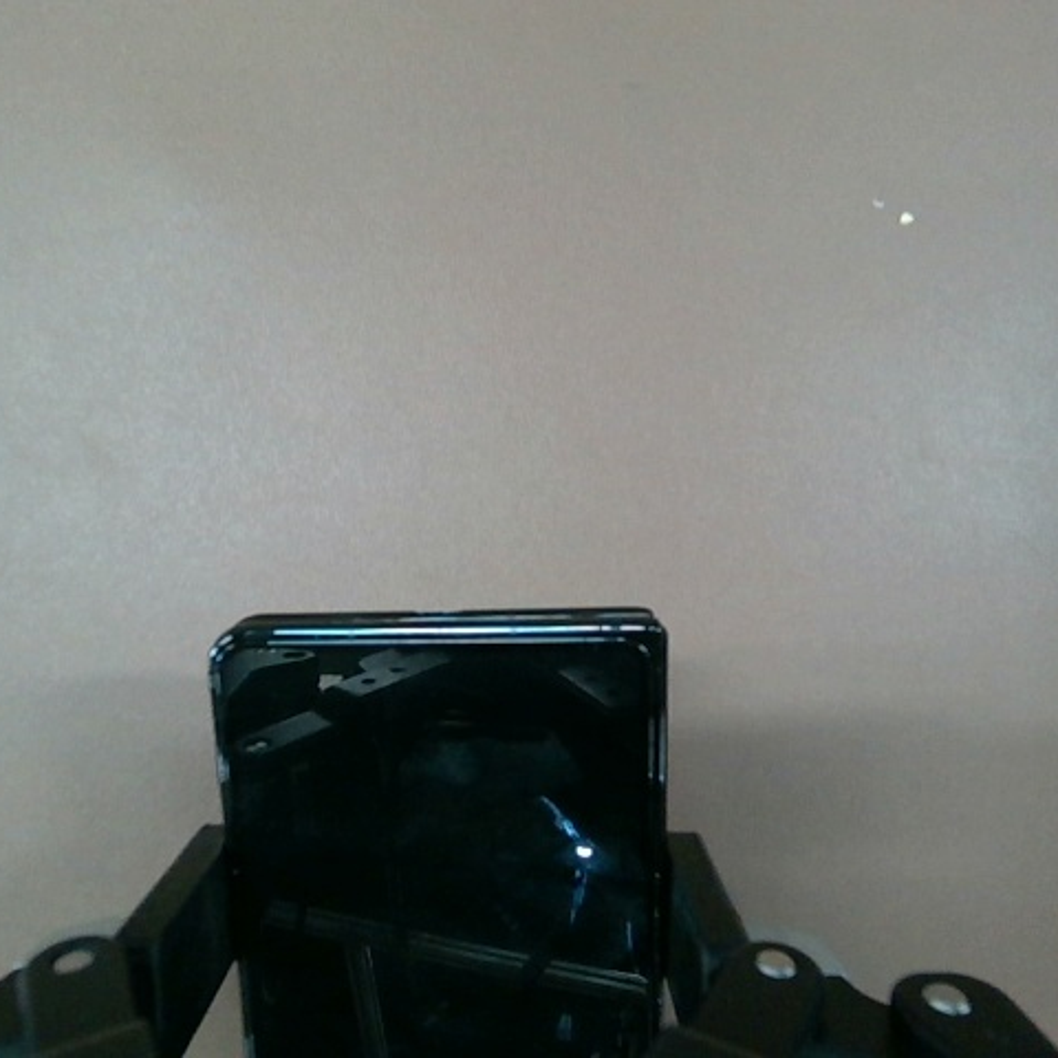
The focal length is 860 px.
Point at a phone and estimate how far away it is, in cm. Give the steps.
Pixel: (441, 781)
Edge pixels: (228, 840), (665, 832)
Span in pixels = sqrt((665 - 228)^2 + (840 - 832)^2) = 437 px
True span ≈ 6.9 cm
Depth = focal length * true span / span in pixels = 860 * 6.9 / 437 = 13.6 cm
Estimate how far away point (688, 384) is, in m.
0.22
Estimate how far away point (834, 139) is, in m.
0.23
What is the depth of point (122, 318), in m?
0.20
